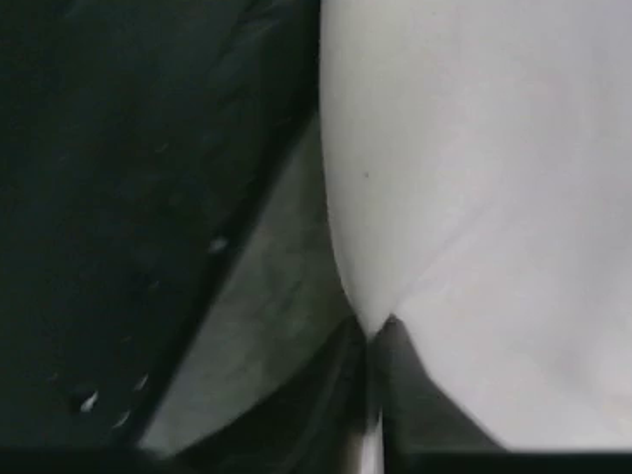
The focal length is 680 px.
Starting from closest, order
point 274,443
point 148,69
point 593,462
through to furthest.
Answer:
1. point 593,462
2. point 274,443
3. point 148,69

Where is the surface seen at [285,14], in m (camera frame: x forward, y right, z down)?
(0.151, -0.006, -0.049)

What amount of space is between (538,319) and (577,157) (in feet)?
0.153

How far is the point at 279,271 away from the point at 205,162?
0.032 m

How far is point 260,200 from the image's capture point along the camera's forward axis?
16.3cm

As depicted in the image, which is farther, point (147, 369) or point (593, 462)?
point (147, 369)

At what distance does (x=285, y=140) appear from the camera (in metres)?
0.159

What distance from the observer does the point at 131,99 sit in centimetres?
15.1

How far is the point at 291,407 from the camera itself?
9.4cm

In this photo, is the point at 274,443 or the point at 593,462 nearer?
the point at 593,462

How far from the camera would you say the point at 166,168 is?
15.7 centimetres

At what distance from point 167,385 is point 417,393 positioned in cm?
9.3

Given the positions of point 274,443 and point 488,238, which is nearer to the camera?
point 274,443

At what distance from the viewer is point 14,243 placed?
0.513 ft

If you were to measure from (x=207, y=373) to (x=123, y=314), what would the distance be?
26mm

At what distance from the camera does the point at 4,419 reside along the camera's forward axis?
0.555ft

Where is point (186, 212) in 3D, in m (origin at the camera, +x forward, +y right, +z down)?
(0.161, -0.029, -0.005)

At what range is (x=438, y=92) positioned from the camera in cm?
16.2

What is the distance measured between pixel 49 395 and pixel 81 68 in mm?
77

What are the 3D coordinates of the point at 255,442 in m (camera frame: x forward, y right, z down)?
(0.082, -0.007, 0.024)

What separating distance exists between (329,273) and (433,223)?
29mm

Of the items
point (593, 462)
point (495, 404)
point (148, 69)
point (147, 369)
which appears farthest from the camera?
point (495, 404)

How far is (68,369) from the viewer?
167 mm
